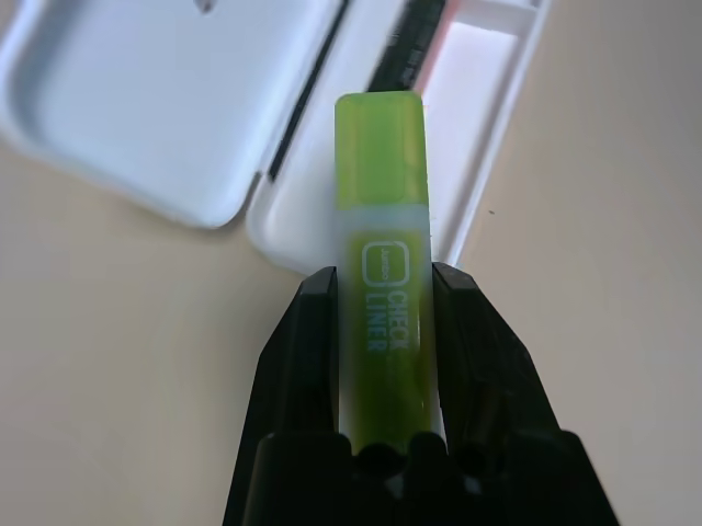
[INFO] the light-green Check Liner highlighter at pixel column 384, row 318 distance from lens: 10 centimetres
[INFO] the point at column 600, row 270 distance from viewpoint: 17 centimetres
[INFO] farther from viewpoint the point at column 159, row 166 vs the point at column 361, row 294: The point at column 159, row 166
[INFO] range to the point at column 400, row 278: 10 centimetres
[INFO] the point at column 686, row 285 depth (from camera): 17 centimetres
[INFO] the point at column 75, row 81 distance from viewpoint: 12 centimetres
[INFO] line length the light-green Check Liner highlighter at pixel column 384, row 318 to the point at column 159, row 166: 10 centimetres
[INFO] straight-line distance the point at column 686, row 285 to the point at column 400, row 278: 13 centimetres
